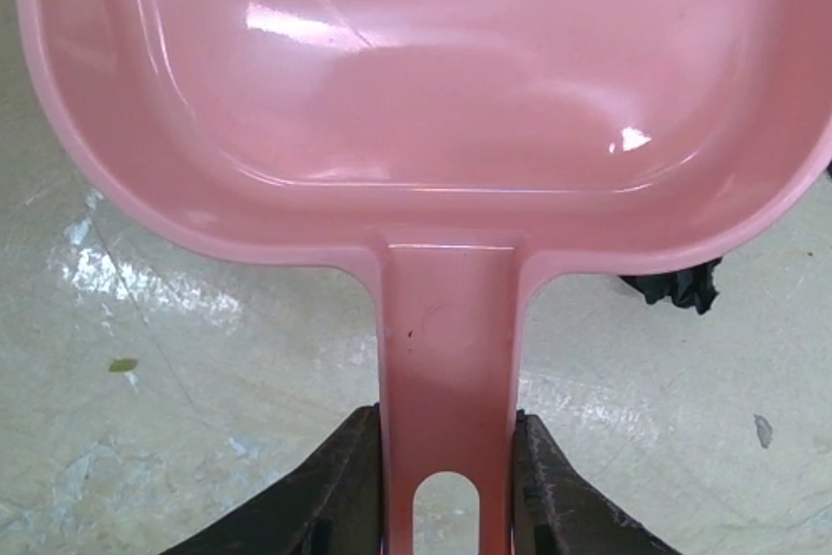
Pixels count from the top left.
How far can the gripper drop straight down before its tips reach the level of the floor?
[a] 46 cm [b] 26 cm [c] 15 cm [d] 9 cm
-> d
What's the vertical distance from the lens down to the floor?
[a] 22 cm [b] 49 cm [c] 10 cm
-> a
